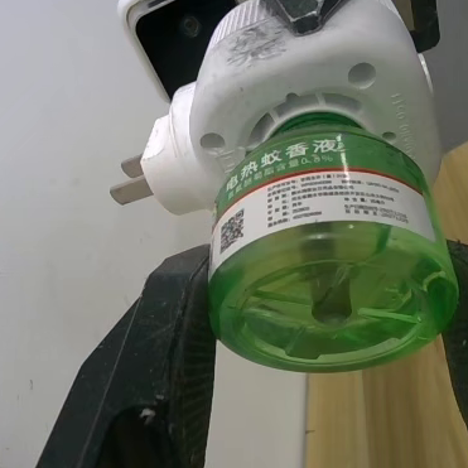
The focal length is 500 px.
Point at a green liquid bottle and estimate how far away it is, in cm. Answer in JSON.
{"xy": [333, 280], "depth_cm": 7.8}
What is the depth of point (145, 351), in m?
0.065
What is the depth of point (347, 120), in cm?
10.5
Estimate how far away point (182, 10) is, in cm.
17.5
